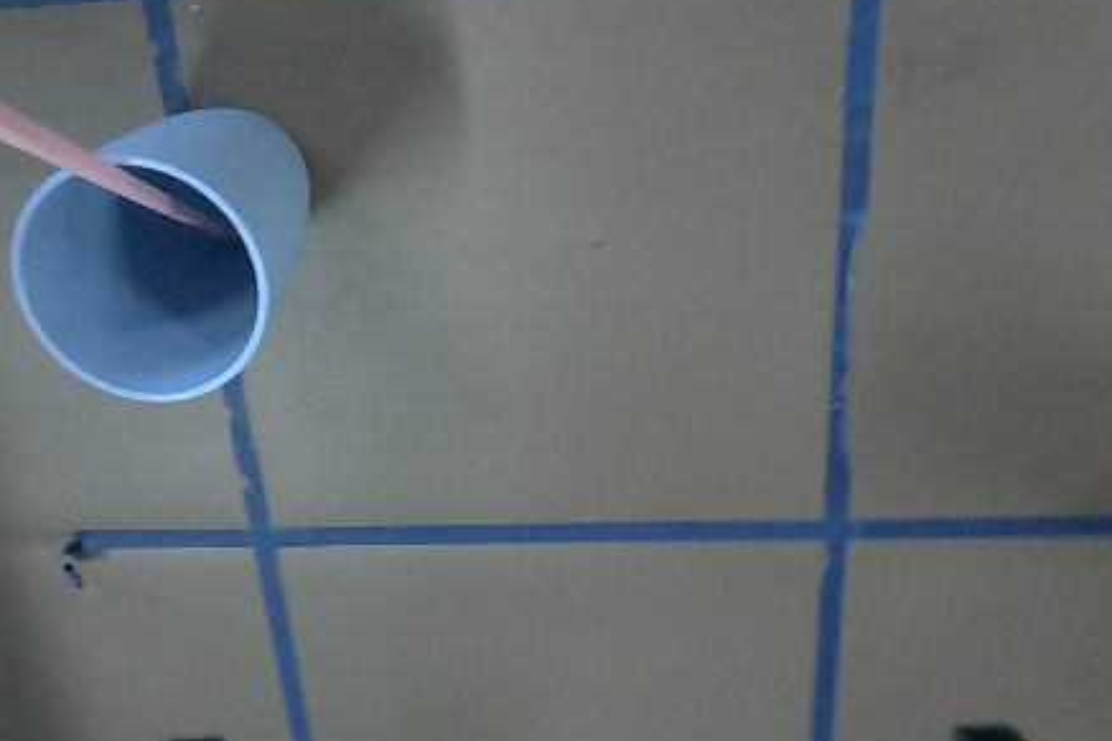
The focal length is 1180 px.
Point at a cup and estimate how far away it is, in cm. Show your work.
Position in the image: (151, 306)
Opposite edges: (36, 338), (306, 184)
Size in the image = √((306 - 36)² + (338 - 184)²) = 311 px
Actual size ≈ 10.5 cm
Depth = focal length × actual size / size in the image = 1180 × 10.5 / 311 = 39.8 cm
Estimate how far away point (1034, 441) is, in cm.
45.6
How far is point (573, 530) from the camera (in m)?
0.497
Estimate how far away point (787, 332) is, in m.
0.447
